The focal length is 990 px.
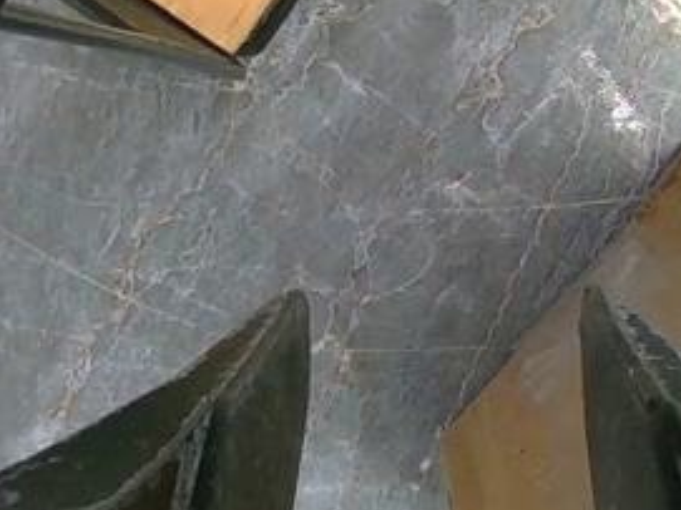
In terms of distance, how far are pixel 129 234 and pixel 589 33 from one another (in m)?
0.134

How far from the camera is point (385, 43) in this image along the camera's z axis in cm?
26.0

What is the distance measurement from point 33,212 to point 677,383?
20.7 cm

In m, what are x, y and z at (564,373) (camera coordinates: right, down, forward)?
(0.051, 0.027, 0.224)

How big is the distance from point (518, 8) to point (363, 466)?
13.2cm

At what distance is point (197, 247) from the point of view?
0.892 ft

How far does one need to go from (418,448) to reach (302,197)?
0.251 feet

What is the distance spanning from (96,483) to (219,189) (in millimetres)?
188

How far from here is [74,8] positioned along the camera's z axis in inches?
6.64

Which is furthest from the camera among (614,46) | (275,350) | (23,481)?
(614,46)

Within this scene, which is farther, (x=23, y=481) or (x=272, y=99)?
(x=272, y=99)

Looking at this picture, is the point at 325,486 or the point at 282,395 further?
the point at 325,486

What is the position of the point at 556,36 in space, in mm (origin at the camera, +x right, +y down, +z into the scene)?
(58, -58, 256)

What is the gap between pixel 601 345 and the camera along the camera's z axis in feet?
0.415

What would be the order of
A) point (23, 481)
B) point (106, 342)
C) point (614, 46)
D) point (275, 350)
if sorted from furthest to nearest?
point (106, 342) → point (614, 46) → point (275, 350) → point (23, 481)

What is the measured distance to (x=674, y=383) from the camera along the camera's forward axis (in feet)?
0.343

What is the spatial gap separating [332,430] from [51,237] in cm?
9.2

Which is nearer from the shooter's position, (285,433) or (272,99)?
(285,433)

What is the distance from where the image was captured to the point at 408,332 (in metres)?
0.272

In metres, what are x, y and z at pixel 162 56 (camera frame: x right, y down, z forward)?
(-0.031, -0.035, 0.175)

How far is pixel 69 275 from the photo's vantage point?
27.5cm

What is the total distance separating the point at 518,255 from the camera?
0.266 m

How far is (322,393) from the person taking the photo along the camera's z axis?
27.6 cm
